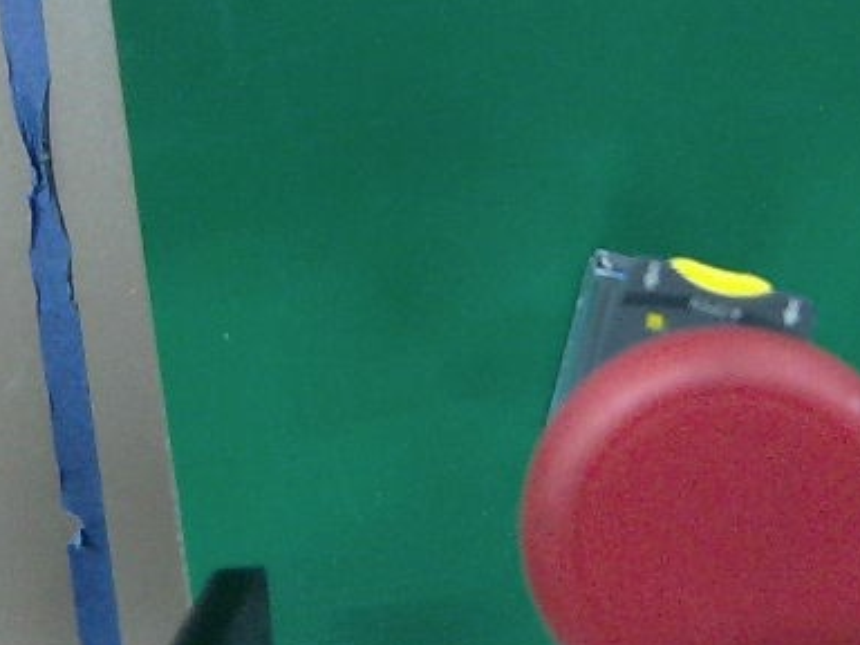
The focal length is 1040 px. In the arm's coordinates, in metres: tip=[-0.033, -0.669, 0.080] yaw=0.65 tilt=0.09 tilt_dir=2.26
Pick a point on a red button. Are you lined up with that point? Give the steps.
Red button: pixel (728, 525)
Spot straight below the gripper: (578, 585)
Offset right in the picture ≈ 0.016 m
Offset up in the picture ≈ 0.021 m
Picture right, in the arm's axes = (cos(yaw), sin(yaw)) = (cos(0.65), sin(0.65)) = (0.796, 0.605)
Picture up, in the arm's axes = (-sin(yaw), cos(yaw)) = (-0.605, 0.796)
Move = offset right · picture right + offset up · picture up = 0.016 · (0.796, 0.605) + 0.021 · (-0.605, 0.796) = (0.000, 0.026) m
Goal = tip + move = (-0.033, -0.669) + (0.000, 0.026) = (-0.033, -0.643) m
Length of the move = √(0.000² + 0.026²) = 0.026 m
Lined up (within 0.02 m)? 0.026 ≥ 0.02, so no
